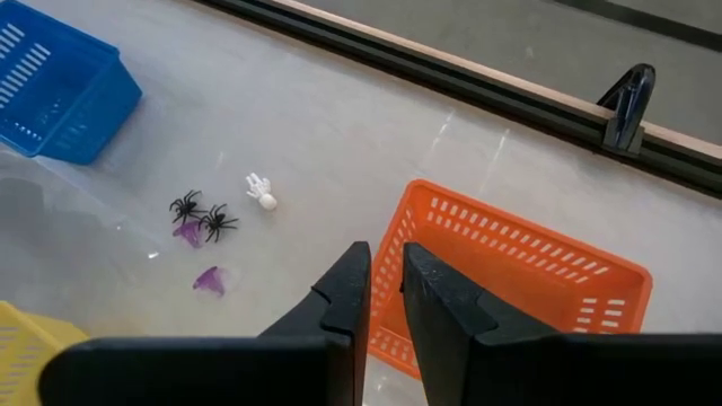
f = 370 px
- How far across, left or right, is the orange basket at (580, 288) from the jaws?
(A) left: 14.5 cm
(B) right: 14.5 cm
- B
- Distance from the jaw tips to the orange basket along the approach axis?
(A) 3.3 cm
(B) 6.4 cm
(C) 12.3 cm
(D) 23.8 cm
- C
